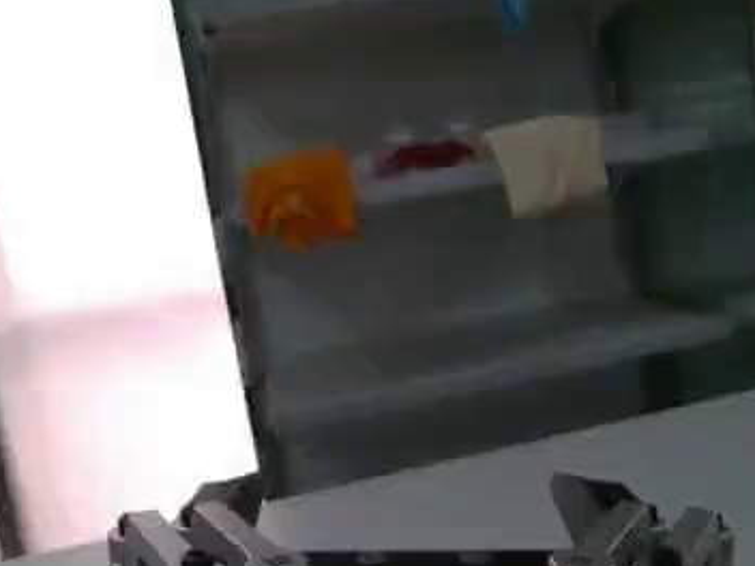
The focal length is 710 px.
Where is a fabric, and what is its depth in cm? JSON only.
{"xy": [548, 149], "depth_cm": 124.5}
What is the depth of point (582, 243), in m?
1.658
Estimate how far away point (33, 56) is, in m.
1.645
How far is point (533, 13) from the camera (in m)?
1.486
